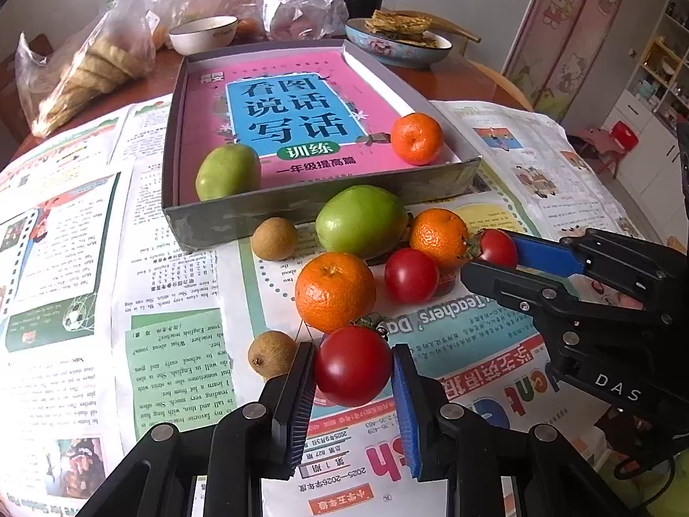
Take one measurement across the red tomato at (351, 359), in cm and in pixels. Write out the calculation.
Physical size ≈ 2.9 cm
Endpoints: (339, 328), (368, 402)
Apparent size = √((368 − 339)² + (402 − 328)²) = 79 px
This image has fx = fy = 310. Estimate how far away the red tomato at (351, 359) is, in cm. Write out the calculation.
Depth = focal length × physical size ÷ apparent size = 310 × 2.9 ÷ 79 = 11.4 cm
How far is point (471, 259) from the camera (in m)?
0.150
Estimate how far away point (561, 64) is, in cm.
133.9
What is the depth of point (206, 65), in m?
0.301
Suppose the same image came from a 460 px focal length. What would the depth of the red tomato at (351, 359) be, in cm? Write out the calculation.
Depth = focal length × physical size ÷ apparent size = 460 × 2.9 ÷ 79 = 16.9 cm
